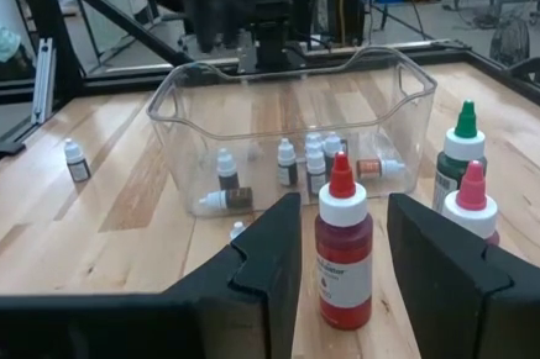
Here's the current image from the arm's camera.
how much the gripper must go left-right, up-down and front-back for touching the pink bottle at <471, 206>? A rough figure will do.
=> Right 0.07 m, down 0.05 m, forward 0.09 m
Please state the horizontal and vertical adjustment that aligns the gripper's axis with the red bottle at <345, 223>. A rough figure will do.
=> Right 0.01 m, down 0.07 m
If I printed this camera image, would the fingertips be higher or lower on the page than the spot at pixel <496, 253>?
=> Higher
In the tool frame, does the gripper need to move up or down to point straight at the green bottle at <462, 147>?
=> Down
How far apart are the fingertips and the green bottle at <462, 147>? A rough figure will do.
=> 0.19 m
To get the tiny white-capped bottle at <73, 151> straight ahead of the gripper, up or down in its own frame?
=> Down
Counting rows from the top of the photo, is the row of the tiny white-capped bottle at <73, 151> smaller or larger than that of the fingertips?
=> Smaller
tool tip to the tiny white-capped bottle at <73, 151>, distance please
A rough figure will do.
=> 0.43 m
